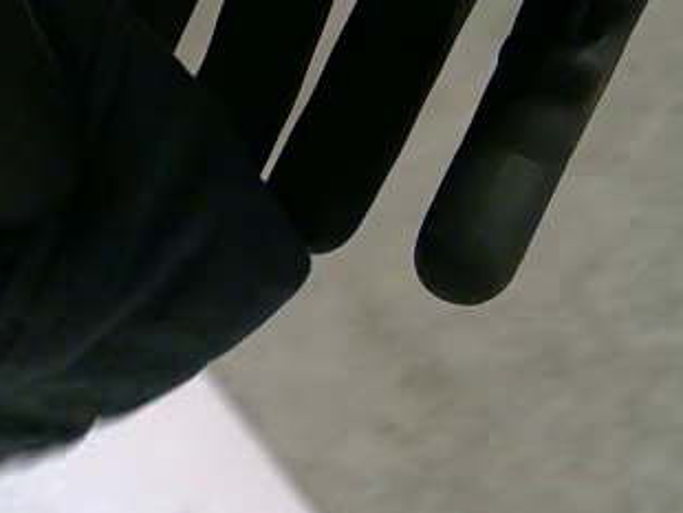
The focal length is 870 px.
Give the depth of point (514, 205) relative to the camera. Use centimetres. The depth is 12.6 cm.
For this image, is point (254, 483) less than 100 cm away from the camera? yes
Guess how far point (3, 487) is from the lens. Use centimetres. 45.8 cm from the camera.
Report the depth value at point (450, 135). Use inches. I'd say 29.2 in.
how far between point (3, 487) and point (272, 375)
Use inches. It comes to 14.0 in.
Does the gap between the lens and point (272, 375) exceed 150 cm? no
